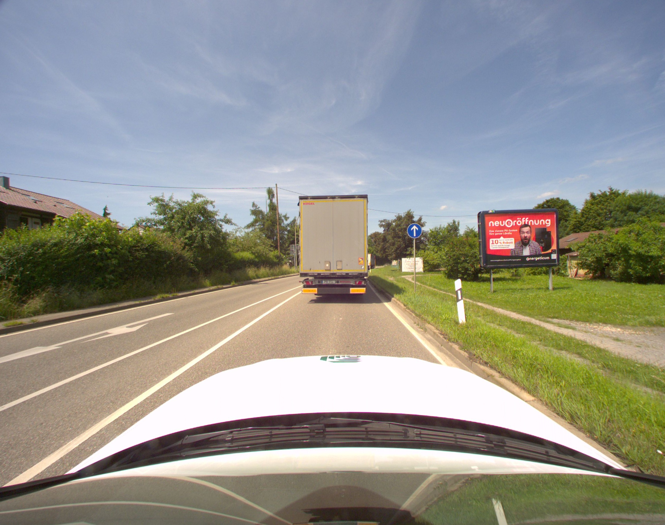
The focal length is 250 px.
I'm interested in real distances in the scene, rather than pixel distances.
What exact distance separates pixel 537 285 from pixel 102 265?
21674 millimetres

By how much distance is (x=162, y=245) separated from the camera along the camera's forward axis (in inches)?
506

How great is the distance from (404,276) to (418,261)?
4.56 m

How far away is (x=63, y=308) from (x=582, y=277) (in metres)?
28.8

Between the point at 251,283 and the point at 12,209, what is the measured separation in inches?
876

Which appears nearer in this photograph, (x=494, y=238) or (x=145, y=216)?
(x=494, y=238)

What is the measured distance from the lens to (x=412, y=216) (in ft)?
116

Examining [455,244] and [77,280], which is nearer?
[77,280]

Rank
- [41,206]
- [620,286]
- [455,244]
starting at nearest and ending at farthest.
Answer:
1. [620,286]
2. [455,244]
3. [41,206]

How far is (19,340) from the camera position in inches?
203

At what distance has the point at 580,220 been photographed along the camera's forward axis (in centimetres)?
3953

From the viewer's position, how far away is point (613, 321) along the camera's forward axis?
719 cm

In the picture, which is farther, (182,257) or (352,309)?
(182,257)

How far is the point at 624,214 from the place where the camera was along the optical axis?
34.0 metres

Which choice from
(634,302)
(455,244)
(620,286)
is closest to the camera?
(634,302)

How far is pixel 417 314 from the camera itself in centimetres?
637

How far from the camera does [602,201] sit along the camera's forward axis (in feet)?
126

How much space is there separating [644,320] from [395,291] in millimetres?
7271

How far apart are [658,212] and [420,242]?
2997cm

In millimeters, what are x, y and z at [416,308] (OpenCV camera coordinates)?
(2125, 1266, 6670)

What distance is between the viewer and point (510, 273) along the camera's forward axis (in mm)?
22783

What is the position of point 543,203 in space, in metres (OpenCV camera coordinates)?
(40.22, -11.01, 48.59)

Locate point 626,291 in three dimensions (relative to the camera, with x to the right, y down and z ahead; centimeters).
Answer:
(1284, 135, 1104)
